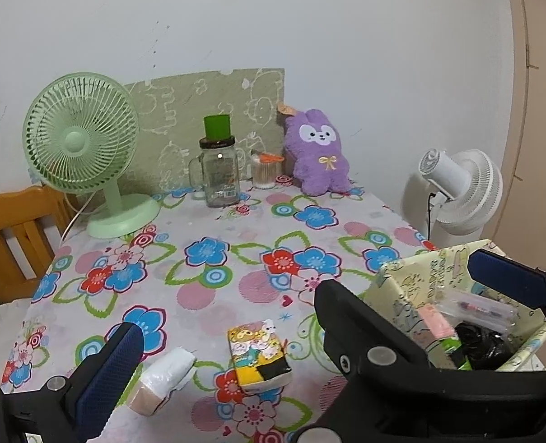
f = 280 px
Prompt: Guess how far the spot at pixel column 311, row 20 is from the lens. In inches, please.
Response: 21.9 inches

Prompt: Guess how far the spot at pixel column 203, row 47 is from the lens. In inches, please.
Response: 20.8 inches

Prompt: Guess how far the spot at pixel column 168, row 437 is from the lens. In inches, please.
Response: 7.2 inches

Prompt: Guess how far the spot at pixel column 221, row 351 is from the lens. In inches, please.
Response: 10.9 inches

